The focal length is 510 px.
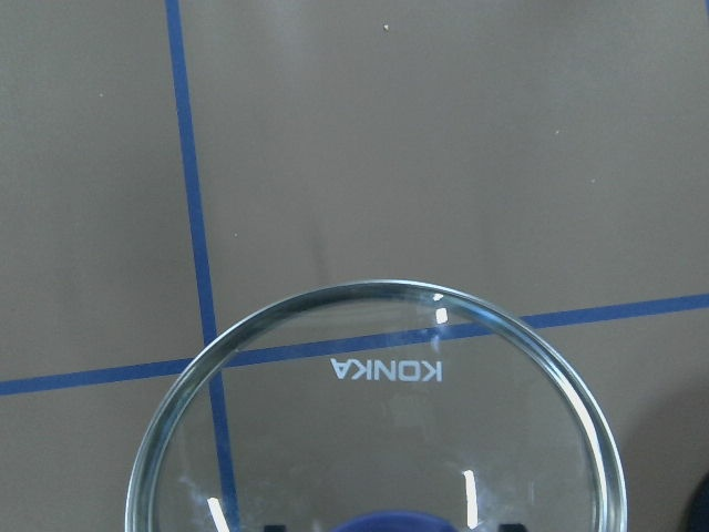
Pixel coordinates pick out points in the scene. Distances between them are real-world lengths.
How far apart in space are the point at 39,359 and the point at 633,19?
0.505 meters

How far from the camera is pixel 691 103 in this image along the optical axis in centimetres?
37.7

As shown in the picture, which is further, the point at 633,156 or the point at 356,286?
the point at 633,156

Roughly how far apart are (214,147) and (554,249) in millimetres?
260

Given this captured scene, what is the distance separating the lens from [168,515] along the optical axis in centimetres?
22.0

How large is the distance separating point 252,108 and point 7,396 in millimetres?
277

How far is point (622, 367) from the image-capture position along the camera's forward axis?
0.370 meters

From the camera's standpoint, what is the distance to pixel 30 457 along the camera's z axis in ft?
1.223

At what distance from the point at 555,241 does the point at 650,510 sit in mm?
204

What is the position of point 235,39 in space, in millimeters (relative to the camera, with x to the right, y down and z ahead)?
(-89, -170, 382)

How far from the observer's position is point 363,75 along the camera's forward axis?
1.247 feet

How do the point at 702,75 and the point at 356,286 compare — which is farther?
the point at 702,75

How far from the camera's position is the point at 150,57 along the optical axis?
0.382 m

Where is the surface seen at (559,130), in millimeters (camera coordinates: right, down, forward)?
(151, -101, 377)

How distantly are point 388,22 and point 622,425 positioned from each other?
0.339m

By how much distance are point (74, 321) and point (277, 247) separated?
15.8 centimetres

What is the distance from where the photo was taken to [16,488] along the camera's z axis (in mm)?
372

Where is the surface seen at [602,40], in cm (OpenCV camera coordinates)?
(18.3, -16.9, 37.9)

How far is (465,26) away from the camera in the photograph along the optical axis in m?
0.381

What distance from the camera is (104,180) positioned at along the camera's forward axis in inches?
14.93
